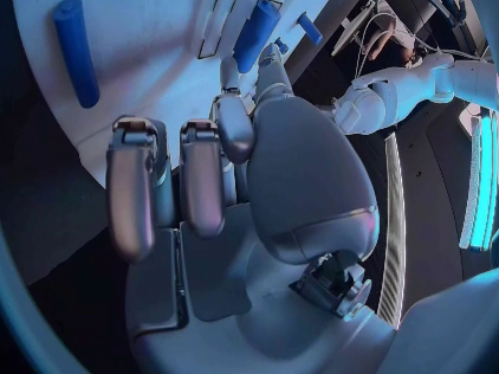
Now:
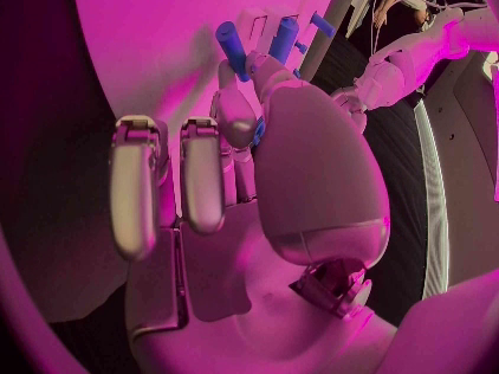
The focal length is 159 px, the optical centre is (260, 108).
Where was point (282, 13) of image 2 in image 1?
out of view
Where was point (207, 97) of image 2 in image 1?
[154, 74]
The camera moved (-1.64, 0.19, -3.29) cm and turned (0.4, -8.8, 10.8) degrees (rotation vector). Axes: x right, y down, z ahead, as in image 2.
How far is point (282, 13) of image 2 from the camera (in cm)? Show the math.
Match in image 1: out of view, so can't triangulate
Depth ≈ 14.7 cm
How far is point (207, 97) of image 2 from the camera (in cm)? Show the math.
Match in image 1: (154, 74)
Lens distortion: too large to triangulate
Depth ≈ 15.4 cm
